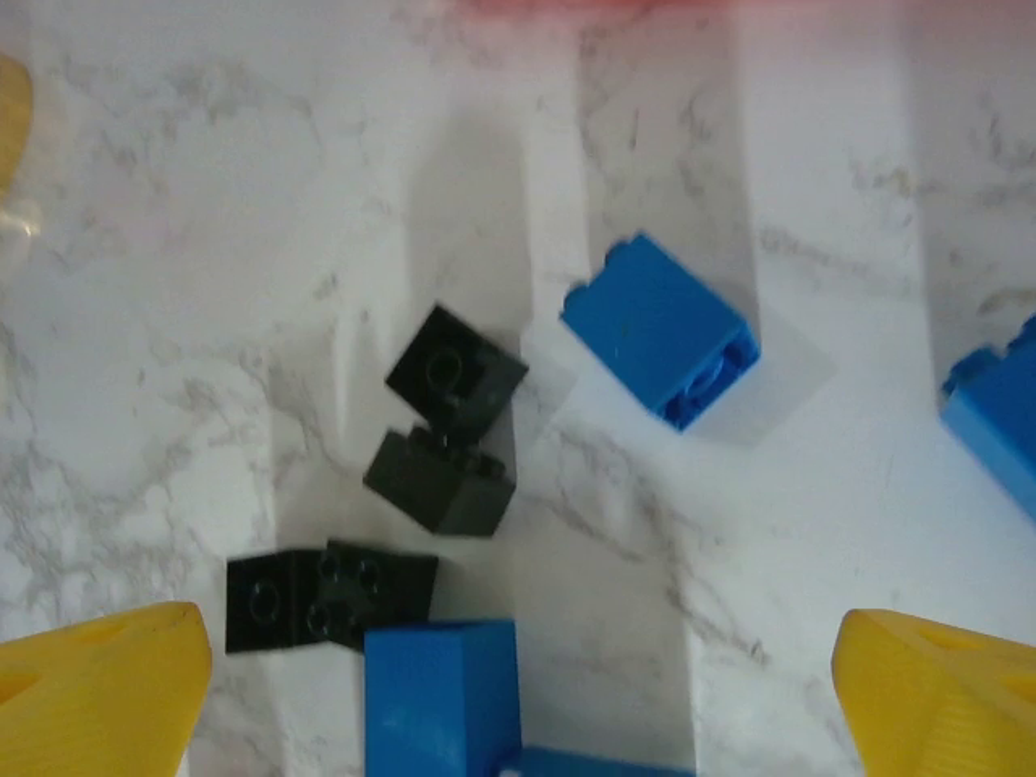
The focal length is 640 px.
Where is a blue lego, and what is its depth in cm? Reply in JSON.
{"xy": [653, 322], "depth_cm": 15.8}
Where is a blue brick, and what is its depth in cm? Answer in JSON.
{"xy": [441, 695], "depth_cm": 16.3}
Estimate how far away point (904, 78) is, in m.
0.174
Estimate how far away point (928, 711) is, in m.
0.074
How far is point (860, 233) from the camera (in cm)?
17.1
